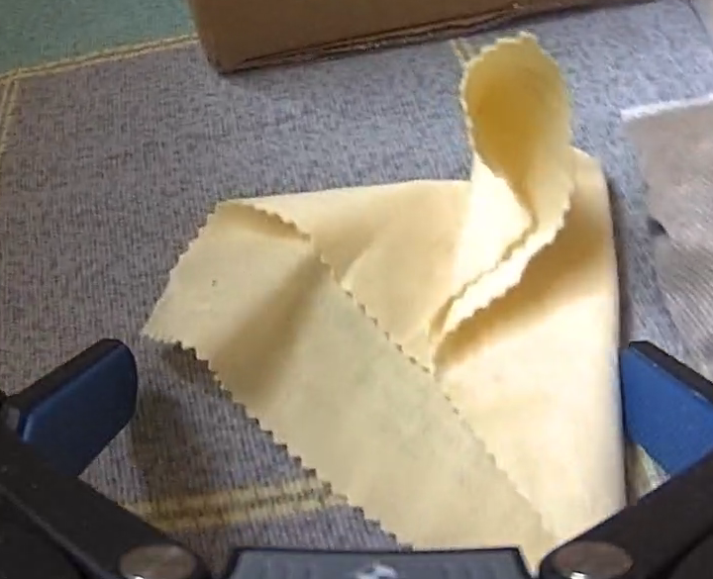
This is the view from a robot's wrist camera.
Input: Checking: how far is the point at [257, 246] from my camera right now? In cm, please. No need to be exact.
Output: 16
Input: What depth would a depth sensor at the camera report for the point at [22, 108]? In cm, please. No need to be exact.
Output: 21
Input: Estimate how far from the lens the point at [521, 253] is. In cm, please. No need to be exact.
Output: 16
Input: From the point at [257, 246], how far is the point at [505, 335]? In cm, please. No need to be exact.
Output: 6
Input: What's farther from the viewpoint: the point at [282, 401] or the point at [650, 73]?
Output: point at [650, 73]
